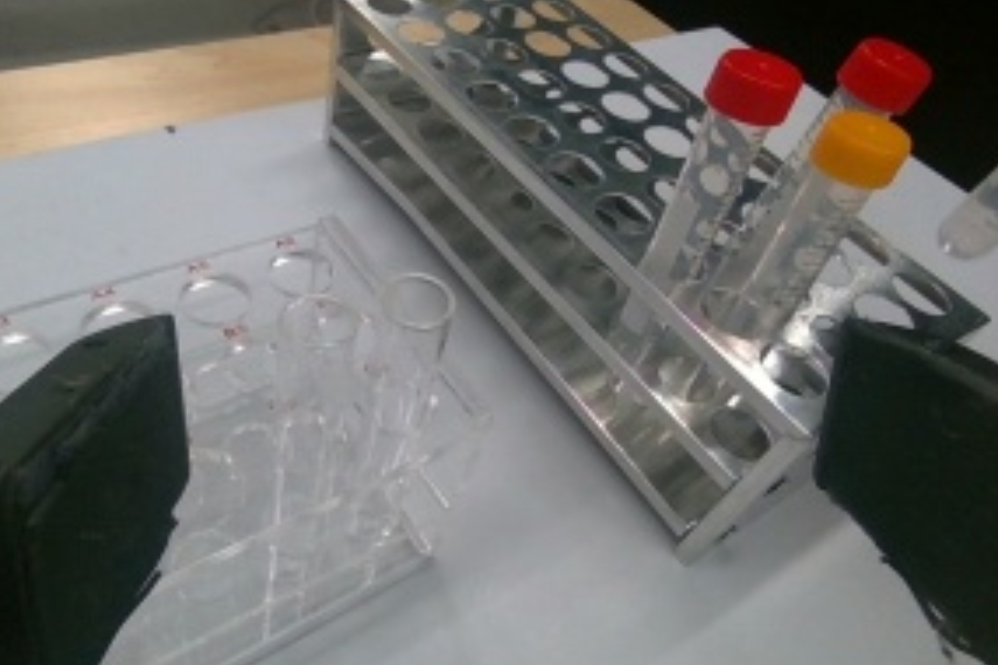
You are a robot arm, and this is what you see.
**Question:** Of the two upright gridlines in a rule-of-thirds overlay, which one, left or right, is closer to the orange cap at pixel (x=859, y=152)?
**Answer:** right

**Question:** Measuring x from the photo's centre, increasing to the left, is the orange cap at pixel (x=859, y=152)'s horizontal error positive or negative?
**Answer:** negative

